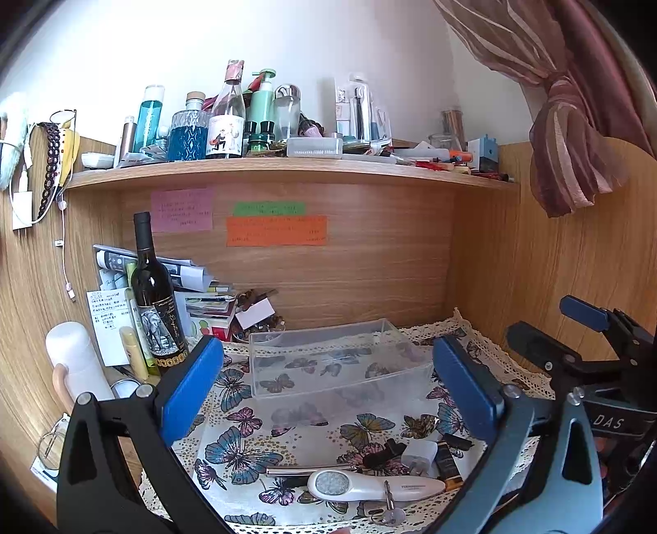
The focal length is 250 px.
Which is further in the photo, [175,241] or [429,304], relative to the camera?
[429,304]

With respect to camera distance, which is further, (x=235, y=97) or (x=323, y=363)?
(x=323, y=363)

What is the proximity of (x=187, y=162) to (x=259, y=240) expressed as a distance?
0.263 m

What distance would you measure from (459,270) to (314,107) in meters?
0.497

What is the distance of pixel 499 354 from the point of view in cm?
39.4

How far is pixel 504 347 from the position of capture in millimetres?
390

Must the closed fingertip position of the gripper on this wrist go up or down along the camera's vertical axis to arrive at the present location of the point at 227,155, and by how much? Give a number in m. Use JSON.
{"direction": "up", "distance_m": 0.176}

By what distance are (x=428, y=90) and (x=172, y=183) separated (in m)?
0.621

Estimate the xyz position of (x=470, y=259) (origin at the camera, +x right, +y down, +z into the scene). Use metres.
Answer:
(0.319, -0.014, 0.502)

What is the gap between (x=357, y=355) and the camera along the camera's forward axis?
1.545 ft

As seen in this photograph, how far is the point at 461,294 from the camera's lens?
1.750ft

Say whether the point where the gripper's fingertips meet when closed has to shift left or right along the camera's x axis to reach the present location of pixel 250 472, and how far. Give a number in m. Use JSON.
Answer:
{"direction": "left", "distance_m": 0.091}

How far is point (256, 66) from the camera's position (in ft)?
1.346

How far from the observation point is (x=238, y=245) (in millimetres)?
492

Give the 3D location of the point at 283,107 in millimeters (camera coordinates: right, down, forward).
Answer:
(-75, -259, 351)

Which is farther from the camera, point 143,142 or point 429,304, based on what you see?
point 429,304

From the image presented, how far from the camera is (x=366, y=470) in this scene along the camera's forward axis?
0.221 m

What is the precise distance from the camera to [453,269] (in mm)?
567

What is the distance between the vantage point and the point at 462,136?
0.445 meters

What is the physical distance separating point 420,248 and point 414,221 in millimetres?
67

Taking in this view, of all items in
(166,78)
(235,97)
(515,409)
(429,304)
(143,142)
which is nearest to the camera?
(515,409)

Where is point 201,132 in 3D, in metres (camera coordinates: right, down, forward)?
(-0.173, -0.181, 0.275)

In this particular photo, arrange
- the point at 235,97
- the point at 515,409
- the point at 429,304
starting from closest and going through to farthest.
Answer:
the point at 515,409
the point at 235,97
the point at 429,304

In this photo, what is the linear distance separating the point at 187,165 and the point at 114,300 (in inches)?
11.09

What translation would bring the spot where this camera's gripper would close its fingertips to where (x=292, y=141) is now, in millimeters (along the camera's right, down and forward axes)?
(-39, -171, 122)

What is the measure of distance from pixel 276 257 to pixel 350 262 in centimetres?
16.1

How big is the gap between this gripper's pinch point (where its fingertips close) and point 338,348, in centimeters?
38.3
